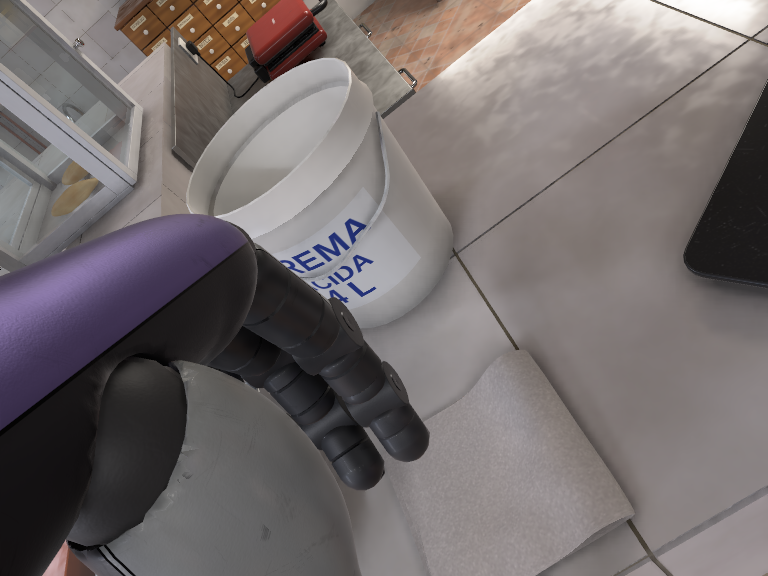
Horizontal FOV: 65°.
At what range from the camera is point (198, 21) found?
11.220 ft

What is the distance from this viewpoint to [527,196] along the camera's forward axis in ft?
1.950

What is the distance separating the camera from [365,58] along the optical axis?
5.536 ft

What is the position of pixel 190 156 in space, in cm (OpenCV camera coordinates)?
(-45.1, -30.7, 140.1)

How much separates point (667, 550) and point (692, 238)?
21.9 centimetres

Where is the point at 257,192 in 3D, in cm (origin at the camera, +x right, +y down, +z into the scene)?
(-13.3, -10.1, 63.3)

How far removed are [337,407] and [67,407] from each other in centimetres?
21.1

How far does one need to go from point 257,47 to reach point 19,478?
200.4 centimetres

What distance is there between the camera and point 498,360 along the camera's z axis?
0.471 metres

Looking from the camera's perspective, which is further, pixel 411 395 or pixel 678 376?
pixel 411 395

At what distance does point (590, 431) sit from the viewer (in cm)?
42.4

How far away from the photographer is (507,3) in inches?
118.94

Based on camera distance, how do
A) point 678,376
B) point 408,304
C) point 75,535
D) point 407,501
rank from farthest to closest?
point 408,304 > point 407,501 > point 678,376 > point 75,535

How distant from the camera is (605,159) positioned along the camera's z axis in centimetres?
56.3

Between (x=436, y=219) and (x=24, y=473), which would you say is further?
(x=436, y=219)

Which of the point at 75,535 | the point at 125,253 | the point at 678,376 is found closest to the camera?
the point at 75,535

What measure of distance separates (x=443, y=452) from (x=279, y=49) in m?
1.699

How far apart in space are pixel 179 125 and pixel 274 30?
615mm

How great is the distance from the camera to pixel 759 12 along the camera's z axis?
0.558 m

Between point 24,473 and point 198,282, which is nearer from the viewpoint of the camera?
point 24,473

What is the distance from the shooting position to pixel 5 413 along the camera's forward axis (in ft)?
0.309

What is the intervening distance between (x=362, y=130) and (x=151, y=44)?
3.455 metres

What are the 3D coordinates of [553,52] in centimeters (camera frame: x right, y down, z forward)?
(19.9, -27.7, 70.6)
